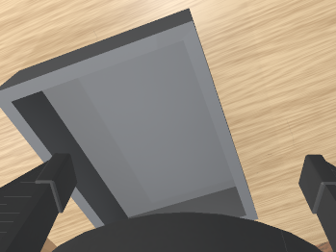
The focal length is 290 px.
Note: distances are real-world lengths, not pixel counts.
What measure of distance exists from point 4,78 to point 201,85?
4.63 inches

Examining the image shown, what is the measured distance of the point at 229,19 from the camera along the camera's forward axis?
6.10 inches

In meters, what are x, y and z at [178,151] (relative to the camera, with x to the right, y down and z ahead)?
(0.008, 0.017, 0.201)

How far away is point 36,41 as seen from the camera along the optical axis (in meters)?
0.164

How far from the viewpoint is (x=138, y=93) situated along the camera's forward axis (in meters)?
0.177

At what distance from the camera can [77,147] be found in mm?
196

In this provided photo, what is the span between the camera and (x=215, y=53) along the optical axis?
0.166 m

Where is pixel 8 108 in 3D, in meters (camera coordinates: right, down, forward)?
(-0.080, -0.009, 0.152)

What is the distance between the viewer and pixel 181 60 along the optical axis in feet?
0.543

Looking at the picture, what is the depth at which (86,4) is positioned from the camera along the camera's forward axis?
0.502ft

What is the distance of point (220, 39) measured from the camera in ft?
0.529

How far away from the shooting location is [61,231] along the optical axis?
0.819 feet

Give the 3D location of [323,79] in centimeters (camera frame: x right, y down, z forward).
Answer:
(9.8, -2.9, 17.3)
